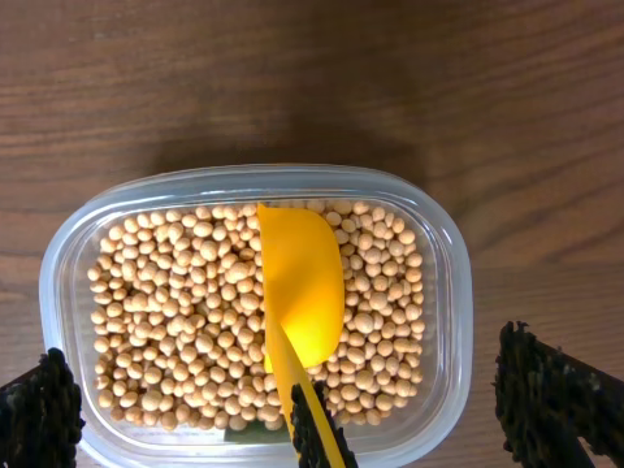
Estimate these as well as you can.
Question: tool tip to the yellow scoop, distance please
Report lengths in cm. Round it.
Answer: 6 cm

